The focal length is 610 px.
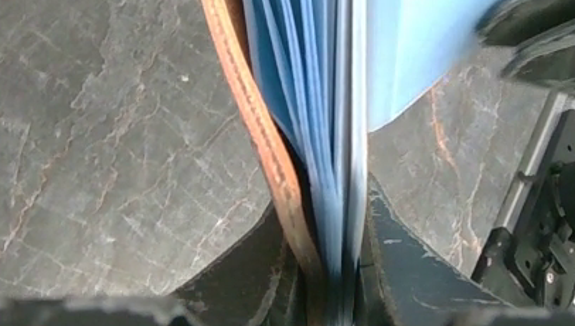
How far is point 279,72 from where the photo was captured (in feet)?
0.333

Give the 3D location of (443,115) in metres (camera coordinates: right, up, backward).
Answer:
(0.117, 0.035, -0.445)

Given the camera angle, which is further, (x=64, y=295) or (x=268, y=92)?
(x=64, y=295)

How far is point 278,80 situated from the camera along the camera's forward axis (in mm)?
103

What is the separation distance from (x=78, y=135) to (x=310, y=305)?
206mm

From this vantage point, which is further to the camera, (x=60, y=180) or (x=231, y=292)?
(x=60, y=180)

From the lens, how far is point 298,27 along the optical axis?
100mm

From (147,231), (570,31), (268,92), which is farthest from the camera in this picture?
(147,231)

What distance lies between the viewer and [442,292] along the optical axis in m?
0.080

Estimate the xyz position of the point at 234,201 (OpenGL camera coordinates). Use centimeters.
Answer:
(-2.7, -1.9, -32.3)

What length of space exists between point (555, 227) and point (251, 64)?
43.4 centimetres

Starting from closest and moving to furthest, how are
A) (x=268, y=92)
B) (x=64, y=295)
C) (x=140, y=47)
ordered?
(x=268, y=92)
(x=64, y=295)
(x=140, y=47)

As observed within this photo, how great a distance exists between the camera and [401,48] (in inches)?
5.42

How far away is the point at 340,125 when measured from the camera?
0.101 metres

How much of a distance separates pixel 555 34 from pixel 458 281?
106 mm

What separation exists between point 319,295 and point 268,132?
0.096ft

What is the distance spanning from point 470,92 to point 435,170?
0.294 ft

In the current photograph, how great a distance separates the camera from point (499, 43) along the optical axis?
0.178 metres

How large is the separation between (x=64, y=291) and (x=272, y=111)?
0.195m

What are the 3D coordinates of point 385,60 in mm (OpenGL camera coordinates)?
(22, 23, -136)

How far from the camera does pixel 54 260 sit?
26.7cm

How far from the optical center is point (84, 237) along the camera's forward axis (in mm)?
276

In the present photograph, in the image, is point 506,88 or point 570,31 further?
point 506,88
